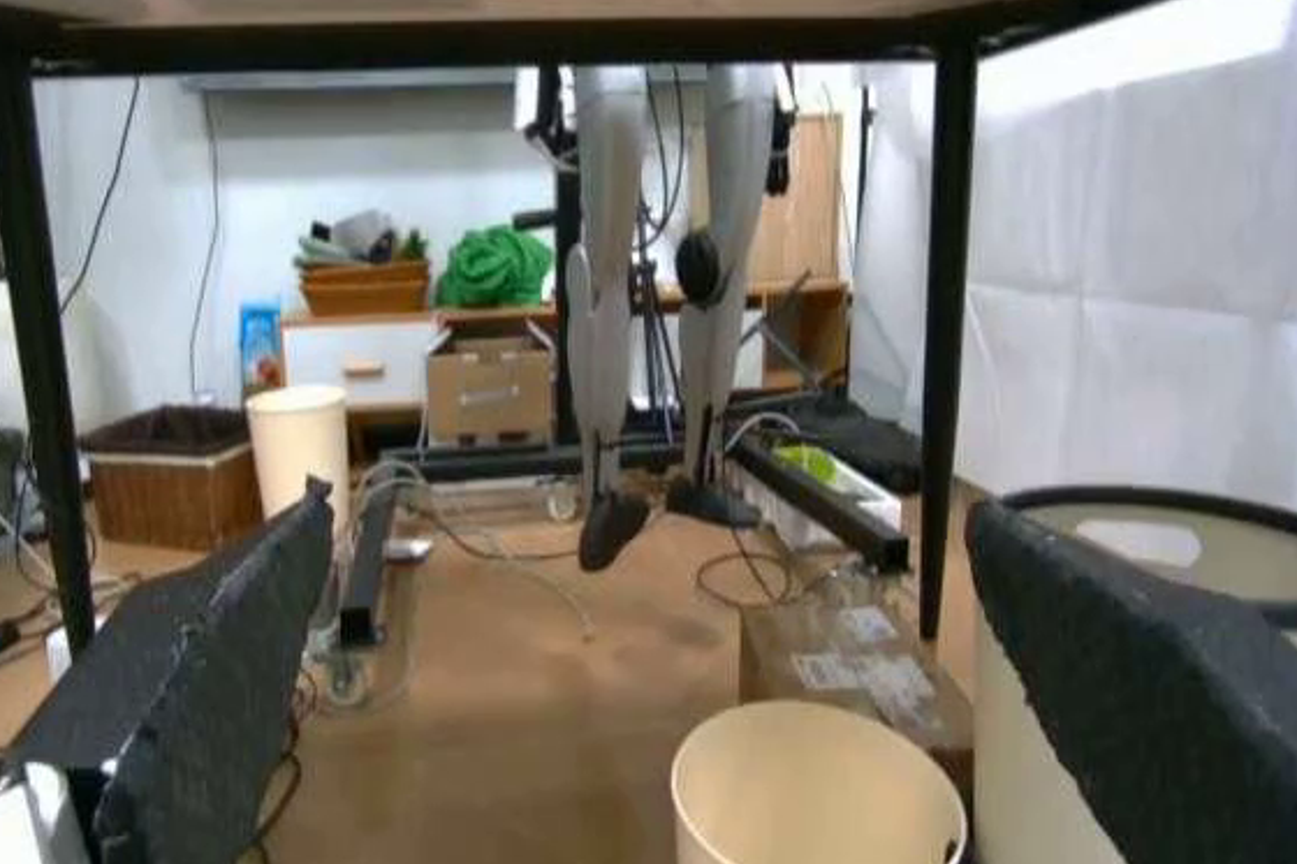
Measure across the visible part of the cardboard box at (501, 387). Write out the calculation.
True span ≈ 34.4 cm
Endpoints: (429, 389), (552, 386)
Span in the image = sqrt((552 - 429)^2 + (389 - 386)^2) = 123 px
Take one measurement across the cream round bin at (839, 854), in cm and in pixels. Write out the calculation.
True span ≈ 21.9 cm
Endpoints: (679, 854), (960, 854)
Span in the image = 960 - 679 = 281 px
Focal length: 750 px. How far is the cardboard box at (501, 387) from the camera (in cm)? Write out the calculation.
Distance = focal length * true span / span in the image = 750 * 34.4 / 123 = 209.8 cm
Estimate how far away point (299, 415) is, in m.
1.795
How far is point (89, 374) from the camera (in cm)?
224.6
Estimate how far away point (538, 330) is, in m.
2.217
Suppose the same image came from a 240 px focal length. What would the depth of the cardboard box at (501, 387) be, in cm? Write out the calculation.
Distance = focal length * true span / span in the image = 240 * 34.4 / 123 = 67.1 cm
